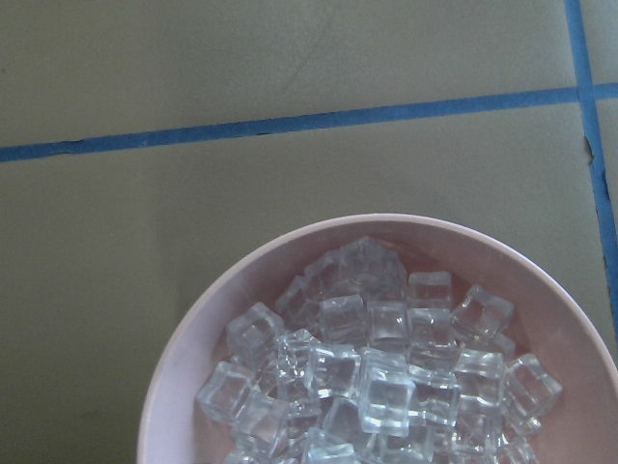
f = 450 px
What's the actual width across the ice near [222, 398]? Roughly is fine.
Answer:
~0.02m
